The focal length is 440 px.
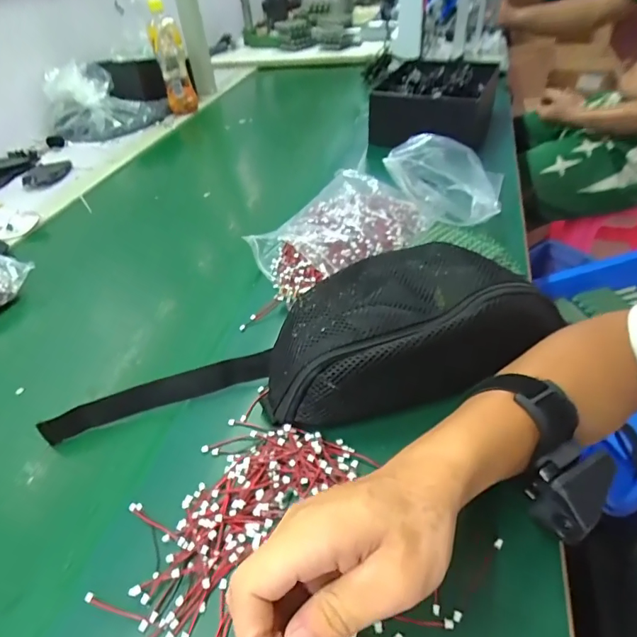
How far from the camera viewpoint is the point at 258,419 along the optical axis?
37.8cm

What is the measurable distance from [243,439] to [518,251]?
1081 millimetres

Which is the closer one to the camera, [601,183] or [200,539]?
[200,539]

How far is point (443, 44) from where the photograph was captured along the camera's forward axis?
1.266m

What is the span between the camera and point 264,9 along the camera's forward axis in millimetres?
1413

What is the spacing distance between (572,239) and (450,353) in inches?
48.16

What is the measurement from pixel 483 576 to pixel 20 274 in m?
0.581

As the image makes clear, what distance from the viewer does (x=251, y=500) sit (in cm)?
31.2

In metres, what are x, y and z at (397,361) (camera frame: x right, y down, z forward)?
(0.057, 0.032, 0.322)

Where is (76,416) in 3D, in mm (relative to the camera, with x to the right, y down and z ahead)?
(-206, 84, 375)

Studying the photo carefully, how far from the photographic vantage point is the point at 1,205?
31.19 inches

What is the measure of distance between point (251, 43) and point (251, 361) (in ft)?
5.374

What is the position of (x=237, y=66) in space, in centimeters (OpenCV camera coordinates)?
(-28.4, -88.3, 154.8)

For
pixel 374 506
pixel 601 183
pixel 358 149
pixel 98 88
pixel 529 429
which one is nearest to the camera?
pixel 374 506

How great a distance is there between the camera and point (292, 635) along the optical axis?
18.9 centimetres

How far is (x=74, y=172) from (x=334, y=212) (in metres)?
0.620

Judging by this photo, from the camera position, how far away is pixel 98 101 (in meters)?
0.994

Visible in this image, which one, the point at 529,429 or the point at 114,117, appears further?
the point at 114,117

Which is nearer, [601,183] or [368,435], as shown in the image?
[368,435]

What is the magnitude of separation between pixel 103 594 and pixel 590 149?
1306mm

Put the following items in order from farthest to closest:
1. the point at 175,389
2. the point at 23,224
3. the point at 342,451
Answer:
the point at 23,224 > the point at 175,389 > the point at 342,451

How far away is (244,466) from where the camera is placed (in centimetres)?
32.6

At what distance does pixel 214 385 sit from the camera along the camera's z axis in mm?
386
